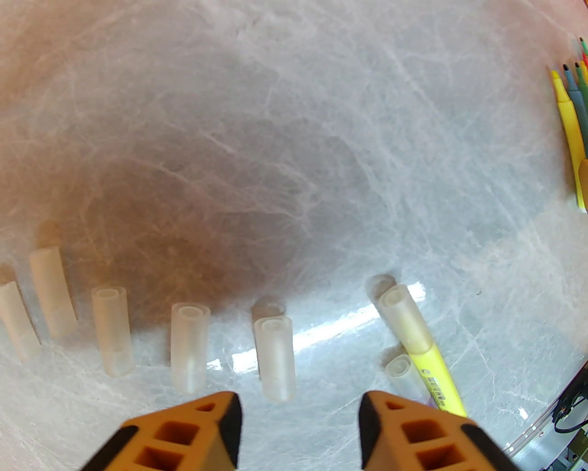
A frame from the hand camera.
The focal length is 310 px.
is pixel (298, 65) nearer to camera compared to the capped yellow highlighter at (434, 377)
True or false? true
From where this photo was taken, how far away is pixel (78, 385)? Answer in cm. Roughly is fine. 11 cm
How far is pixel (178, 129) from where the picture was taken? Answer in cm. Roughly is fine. 10 cm
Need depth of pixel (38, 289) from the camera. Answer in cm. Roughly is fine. 9 cm
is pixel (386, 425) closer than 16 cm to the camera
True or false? true
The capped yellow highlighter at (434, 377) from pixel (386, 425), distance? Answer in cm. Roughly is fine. 10 cm
